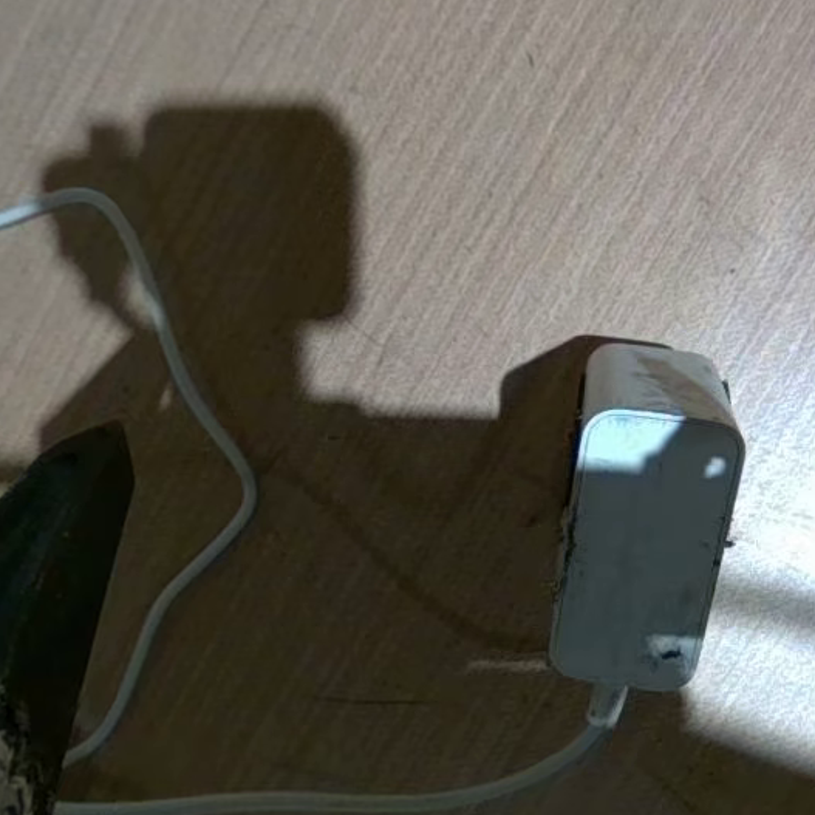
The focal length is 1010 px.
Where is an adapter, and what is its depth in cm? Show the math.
Location: (645, 529)
Edges: (563, 526), (724, 549)
Size in the image = √((724 - 563)² + (549 - 526)²) = 163 px
True size ≈ 2.8 cm
Depth = focal length × true size / size in the image = 1010 × 2.8 / 163 = 17.3 cm
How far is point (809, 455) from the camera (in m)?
0.225
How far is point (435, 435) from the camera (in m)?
0.239
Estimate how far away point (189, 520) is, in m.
0.248
